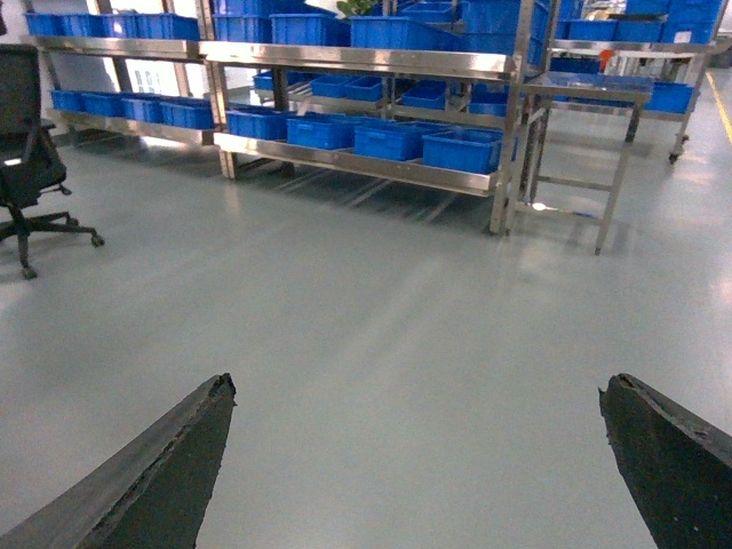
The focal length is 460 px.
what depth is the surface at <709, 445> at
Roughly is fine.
8cm
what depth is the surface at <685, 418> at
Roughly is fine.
8cm
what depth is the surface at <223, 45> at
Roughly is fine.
268cm
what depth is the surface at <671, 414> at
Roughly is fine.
8cm
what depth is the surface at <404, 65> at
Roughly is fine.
217cm
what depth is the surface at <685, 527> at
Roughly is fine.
8cm
